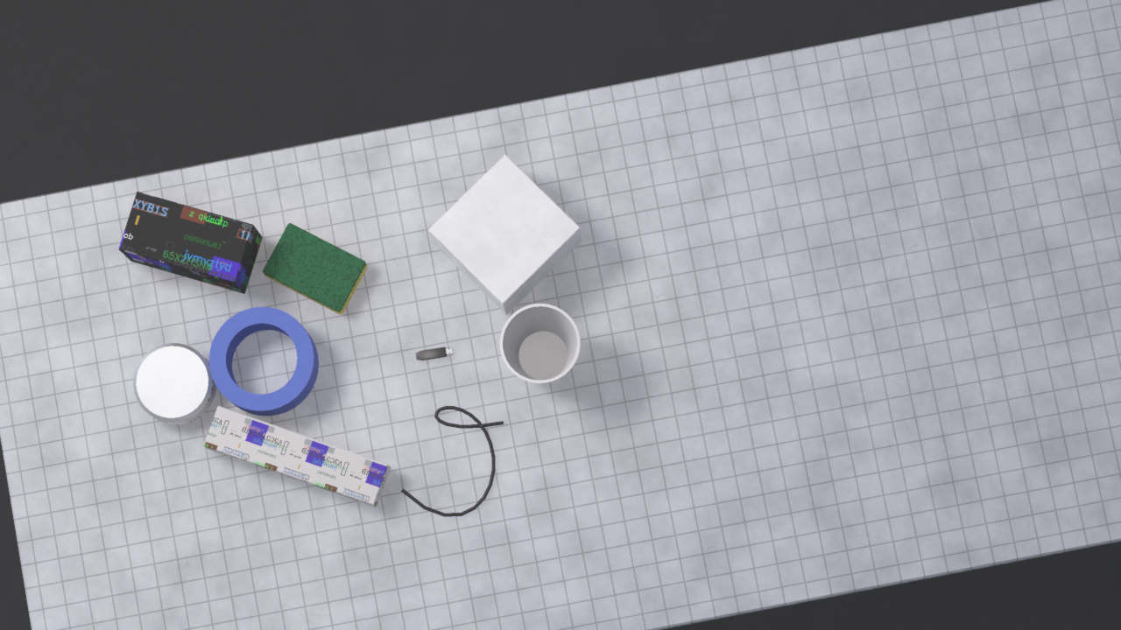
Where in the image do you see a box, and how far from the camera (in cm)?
[190, 242], 312.2 cm

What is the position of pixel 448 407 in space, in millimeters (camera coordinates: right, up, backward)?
(-119, -99, -3163)

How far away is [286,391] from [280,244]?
6.45 inches

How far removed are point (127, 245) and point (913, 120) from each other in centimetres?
85.4

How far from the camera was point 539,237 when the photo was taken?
122.34 inches

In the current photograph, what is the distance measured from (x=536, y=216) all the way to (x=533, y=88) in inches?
31.76

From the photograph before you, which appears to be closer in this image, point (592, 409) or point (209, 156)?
point (592, 409)

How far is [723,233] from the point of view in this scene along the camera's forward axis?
318.6 centimetres

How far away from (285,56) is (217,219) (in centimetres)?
82.2

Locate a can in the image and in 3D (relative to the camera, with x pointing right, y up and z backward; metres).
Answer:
[174,383], at (-0.410, -0.073, -3.144)

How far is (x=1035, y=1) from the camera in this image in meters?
3.891

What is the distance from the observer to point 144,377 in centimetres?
314.6

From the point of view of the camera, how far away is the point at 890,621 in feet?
12.391

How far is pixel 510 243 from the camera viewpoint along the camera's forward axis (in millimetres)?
3107

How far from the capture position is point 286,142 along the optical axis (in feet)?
12.772

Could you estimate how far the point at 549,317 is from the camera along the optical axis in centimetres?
311.4

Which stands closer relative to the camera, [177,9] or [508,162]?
[508,162]

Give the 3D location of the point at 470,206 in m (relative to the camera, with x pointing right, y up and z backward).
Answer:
(-0.095, 0.115, -3.115)
